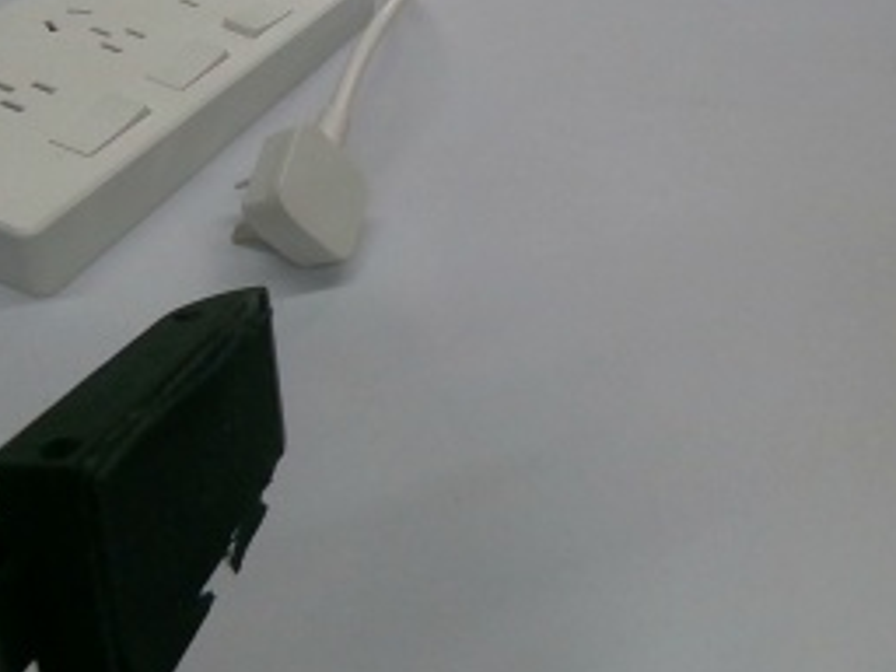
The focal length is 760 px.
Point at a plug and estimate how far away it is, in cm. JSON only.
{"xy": [302, 194], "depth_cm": 22.7}
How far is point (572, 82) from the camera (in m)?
0.372
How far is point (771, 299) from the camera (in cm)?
29.0
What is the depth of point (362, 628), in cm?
17.3
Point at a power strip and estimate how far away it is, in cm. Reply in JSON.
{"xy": [1, 145], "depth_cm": 22.0}
